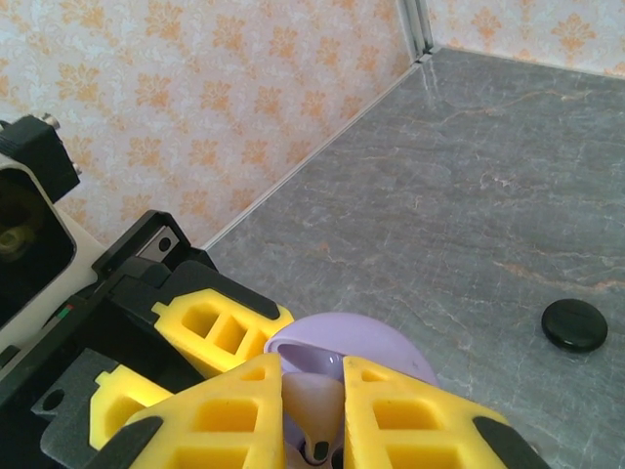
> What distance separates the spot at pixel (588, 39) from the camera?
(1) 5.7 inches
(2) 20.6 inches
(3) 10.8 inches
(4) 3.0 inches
2
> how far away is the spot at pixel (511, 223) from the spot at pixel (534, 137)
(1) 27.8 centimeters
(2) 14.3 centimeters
2
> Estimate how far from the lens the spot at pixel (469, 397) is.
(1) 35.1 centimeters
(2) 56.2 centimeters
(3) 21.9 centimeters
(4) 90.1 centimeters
1
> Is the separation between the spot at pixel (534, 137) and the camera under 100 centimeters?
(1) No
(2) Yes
2
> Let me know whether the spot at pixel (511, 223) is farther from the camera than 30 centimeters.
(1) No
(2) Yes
2
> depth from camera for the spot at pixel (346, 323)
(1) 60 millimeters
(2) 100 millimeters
2
